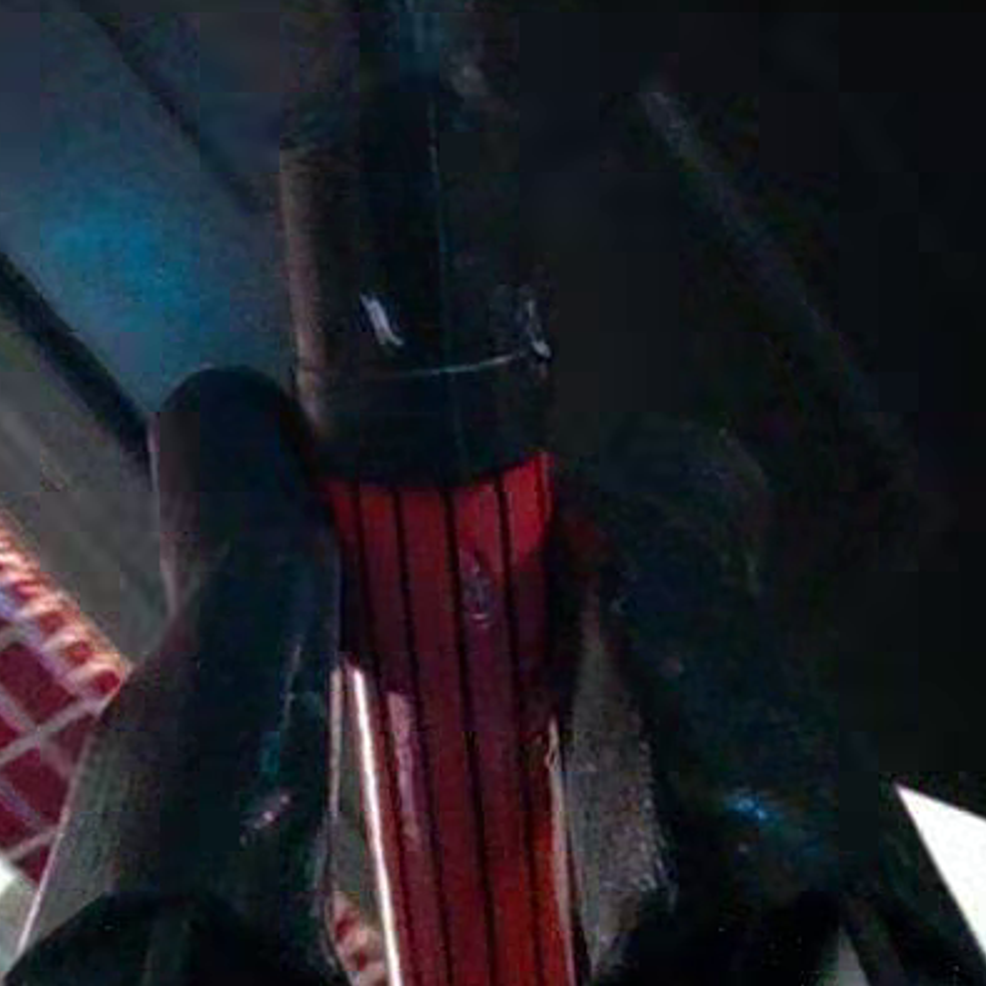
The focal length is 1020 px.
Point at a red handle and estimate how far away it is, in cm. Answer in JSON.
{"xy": [445, 615], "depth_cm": 8.5}
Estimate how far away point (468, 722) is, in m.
0.089
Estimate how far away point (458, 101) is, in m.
0.072
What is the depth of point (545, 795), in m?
0.095
